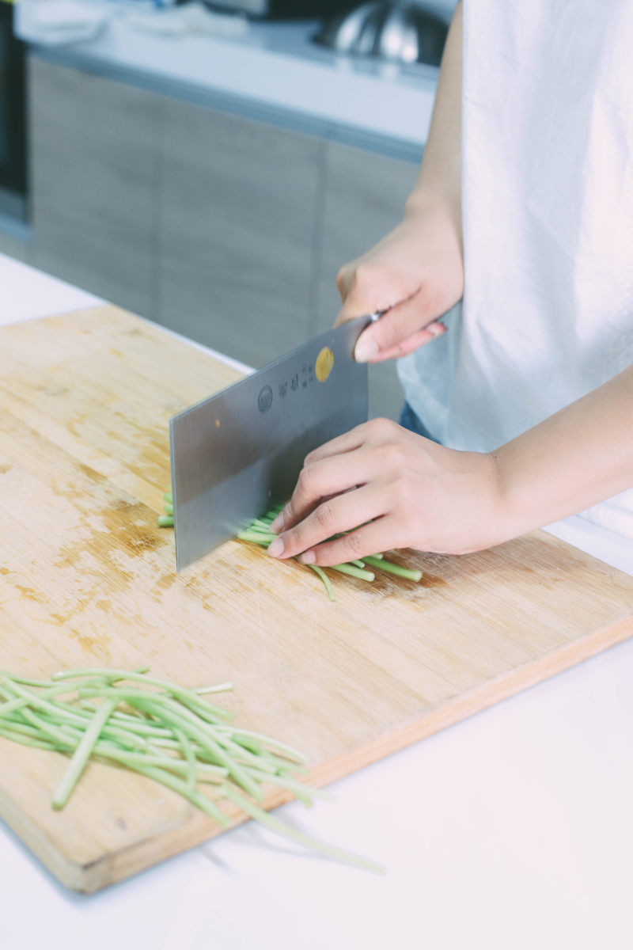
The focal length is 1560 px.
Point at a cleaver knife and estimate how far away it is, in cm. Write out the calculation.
Location: (262, 437)
Opposite edges: (175, 528), (377, 313)
Size in the image = sqrt((377 - 175)^2 + (528 - 313)^2) = 295 px
Physical size ≈ 18.5 cm
Distance = focal length * physical size / size in the image = 1560 * 18.5 / 295 = 97.8 cm
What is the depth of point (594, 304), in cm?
101.0
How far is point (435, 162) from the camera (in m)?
1.155
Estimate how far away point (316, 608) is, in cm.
90.5
